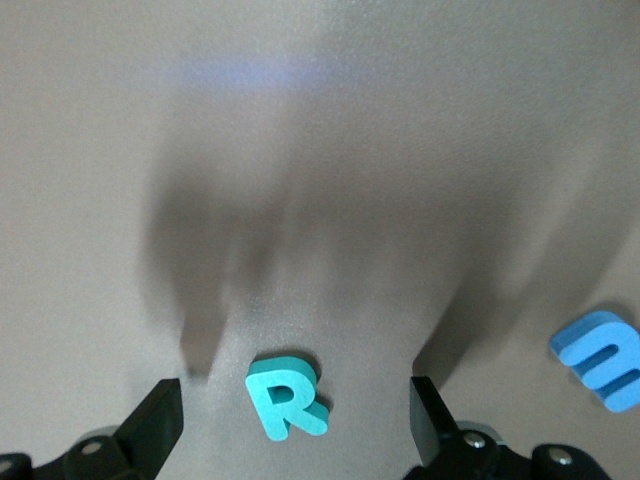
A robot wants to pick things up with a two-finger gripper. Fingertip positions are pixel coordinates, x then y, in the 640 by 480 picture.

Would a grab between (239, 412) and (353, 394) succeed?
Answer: Yes

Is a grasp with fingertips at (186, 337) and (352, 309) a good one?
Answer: No

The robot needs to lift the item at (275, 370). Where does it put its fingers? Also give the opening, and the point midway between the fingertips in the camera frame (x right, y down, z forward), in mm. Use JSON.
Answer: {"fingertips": [[233, 399], [349, 383]], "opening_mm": 47, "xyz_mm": [-12, 58, 150]}

